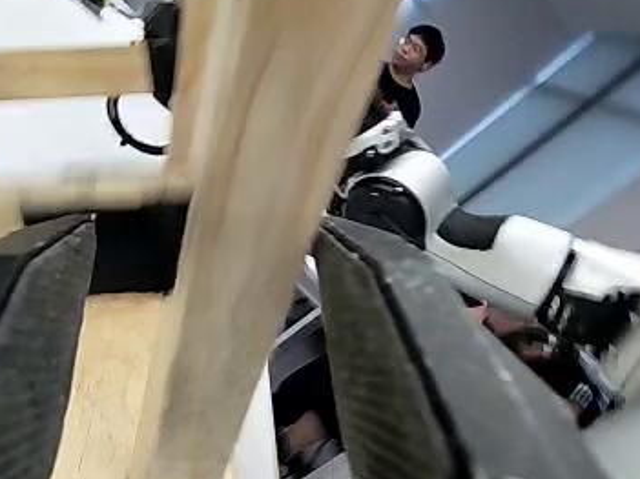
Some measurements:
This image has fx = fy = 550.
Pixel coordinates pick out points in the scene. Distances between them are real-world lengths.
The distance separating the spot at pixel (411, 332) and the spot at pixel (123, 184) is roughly 6.7 centimetres.
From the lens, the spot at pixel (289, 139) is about 8.3 centimetres away.
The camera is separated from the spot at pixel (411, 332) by 6.7 centimetres.
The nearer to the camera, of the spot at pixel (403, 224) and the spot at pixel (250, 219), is the spot at pixel (250, 219).
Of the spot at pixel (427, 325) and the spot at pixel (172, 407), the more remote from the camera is the spot at pixel (172, 407).
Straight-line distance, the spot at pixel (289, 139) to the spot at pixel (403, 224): 28.4 centimetres.
